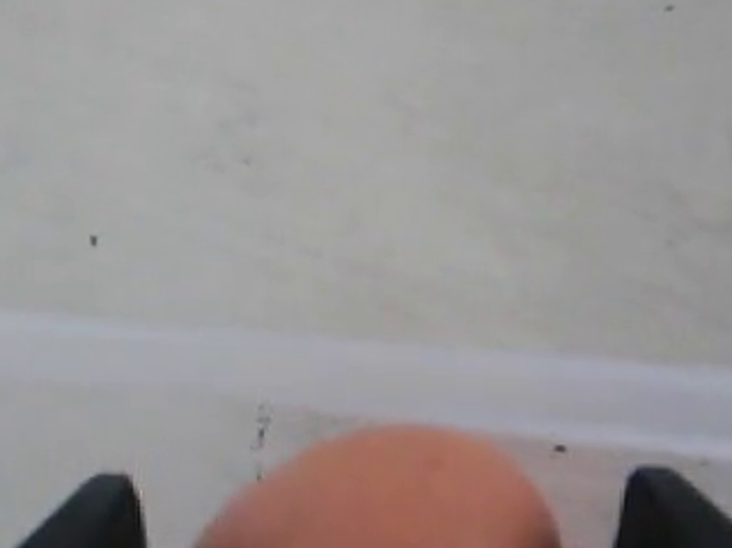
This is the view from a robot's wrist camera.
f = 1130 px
Looking through the camera, point column 400, row 436 is about 12.3 cm away.
The depth gap between point column 228, row 535 and the farther point column 366, row 63 is 6.0 cm.
From the viewpoint of this photo, point column 616, row 427 is 14.5 cm away.
